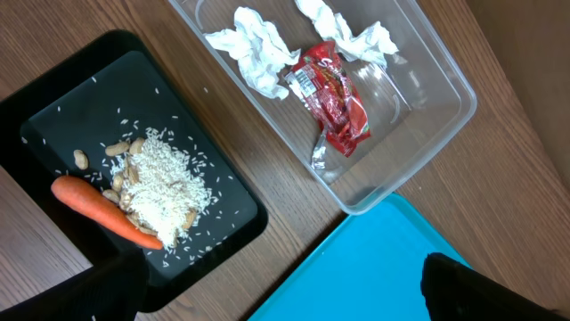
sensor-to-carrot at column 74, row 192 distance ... 307mm.
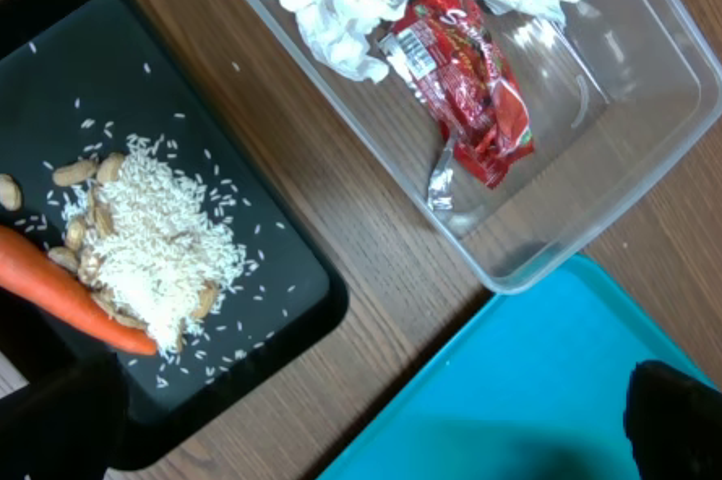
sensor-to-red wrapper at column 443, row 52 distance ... 347mm.
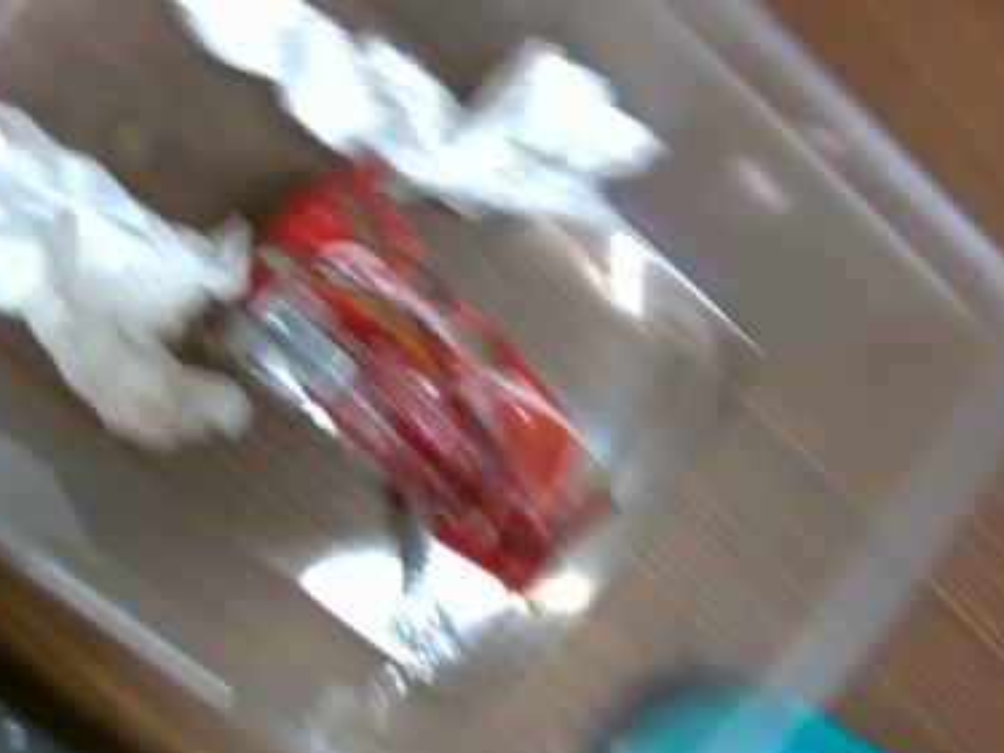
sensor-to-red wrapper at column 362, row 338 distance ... 252mm.
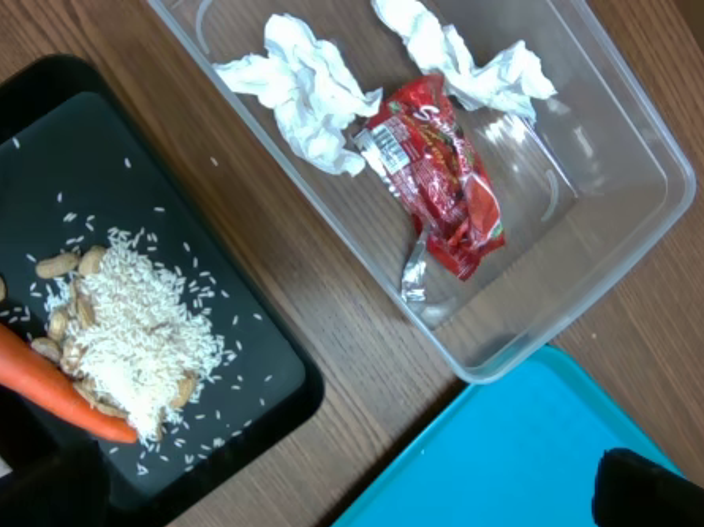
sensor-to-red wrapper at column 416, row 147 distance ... 347mm.
